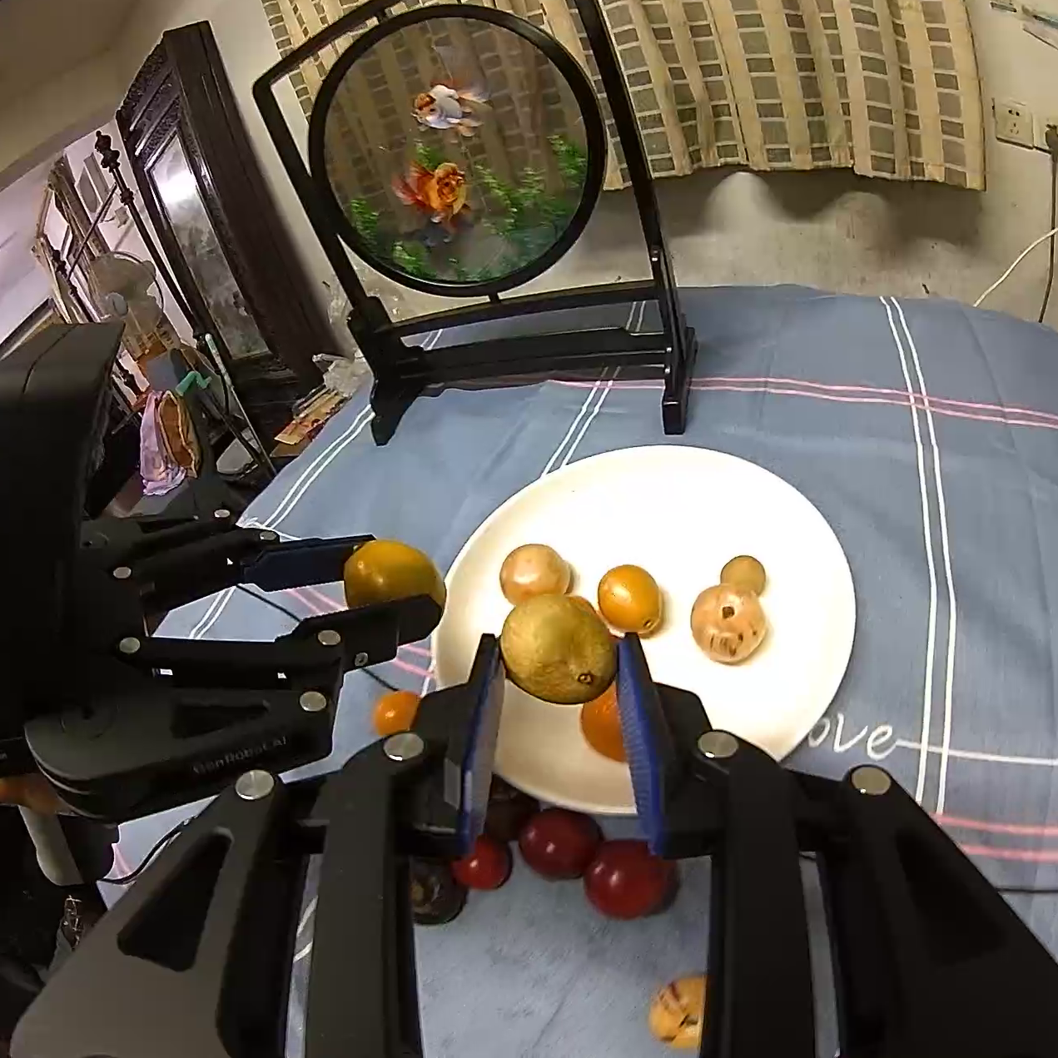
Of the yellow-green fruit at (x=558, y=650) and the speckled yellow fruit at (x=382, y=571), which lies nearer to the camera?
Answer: yellow-green fruit
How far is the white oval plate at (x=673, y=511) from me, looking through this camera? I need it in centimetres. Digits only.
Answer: 35.5
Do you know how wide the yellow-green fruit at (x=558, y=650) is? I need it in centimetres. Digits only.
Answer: 3.0
